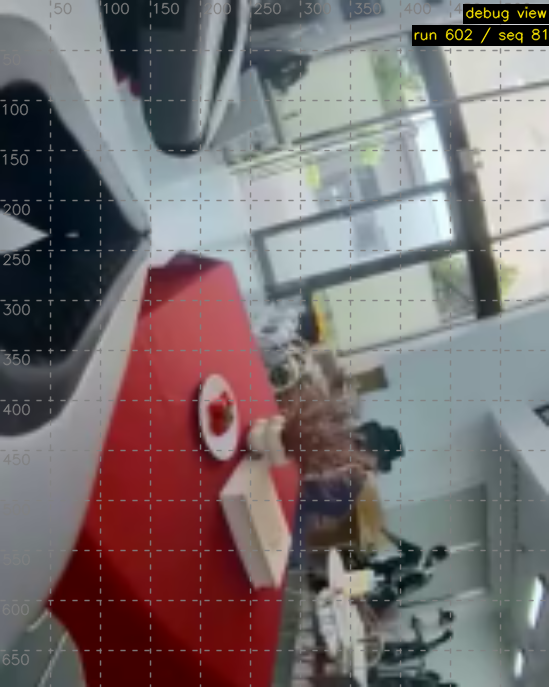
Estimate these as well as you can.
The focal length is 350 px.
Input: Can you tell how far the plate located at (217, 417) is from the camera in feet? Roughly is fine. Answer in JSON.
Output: {"estimate_ft": 2}
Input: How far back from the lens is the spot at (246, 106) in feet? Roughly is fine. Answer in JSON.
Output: {"estimate_ft": 9}
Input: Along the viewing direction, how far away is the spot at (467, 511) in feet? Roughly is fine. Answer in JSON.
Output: {"estimate_ft": 15}
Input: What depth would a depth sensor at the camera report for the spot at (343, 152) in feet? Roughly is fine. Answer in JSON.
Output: {"estimate_ft": 11}
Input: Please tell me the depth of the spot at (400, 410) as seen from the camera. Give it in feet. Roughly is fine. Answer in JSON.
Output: {"estimate_ft": 13}
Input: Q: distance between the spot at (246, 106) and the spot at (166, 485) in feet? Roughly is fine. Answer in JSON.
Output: {"estimate_ft": 11}
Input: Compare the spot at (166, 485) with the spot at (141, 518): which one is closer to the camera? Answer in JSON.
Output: {"estimate": "spot at (141, 518)"}
